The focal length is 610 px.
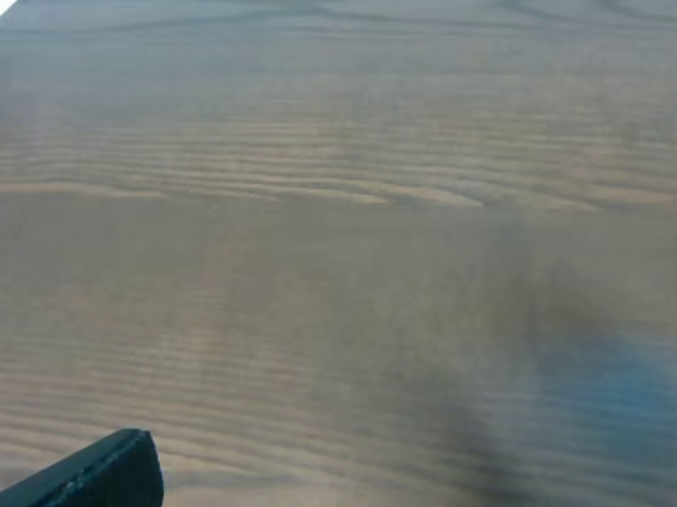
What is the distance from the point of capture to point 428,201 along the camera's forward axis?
393 millimetres

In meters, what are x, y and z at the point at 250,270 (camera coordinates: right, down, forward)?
(-0.053, 0.010, 0.387)

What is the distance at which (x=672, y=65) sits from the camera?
43.0 cm

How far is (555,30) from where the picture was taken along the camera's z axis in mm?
489

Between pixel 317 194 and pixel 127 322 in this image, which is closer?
pixel 127 322

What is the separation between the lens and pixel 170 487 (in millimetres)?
308

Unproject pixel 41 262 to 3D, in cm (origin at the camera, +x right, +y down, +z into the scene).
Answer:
(-19.2, 0.6, 42.9)

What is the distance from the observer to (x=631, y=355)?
0.29 metres

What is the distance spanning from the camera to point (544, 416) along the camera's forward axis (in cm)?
28.5

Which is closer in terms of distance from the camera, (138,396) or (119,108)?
(138,396)

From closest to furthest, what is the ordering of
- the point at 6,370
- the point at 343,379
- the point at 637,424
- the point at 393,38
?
the point at 637,424 → the point at 343,379 → the point at 6,370 → the point at 393,38

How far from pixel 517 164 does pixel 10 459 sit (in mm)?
339

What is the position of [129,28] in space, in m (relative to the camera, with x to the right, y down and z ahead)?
(-0.199, -0.219, 0.621)

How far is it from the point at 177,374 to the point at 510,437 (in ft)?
0.60

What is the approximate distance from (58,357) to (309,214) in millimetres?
168

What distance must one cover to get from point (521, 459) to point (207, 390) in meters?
0.17

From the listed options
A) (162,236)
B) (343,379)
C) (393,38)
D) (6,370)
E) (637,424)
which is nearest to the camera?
(637,424)

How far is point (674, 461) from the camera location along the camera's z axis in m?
0.26

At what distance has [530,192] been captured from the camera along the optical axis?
1.243ft

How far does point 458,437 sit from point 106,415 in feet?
0.61

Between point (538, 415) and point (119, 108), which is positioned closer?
point (538, 415)

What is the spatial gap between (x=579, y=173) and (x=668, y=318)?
0.392 feet

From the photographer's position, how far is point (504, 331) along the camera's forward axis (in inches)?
12.60
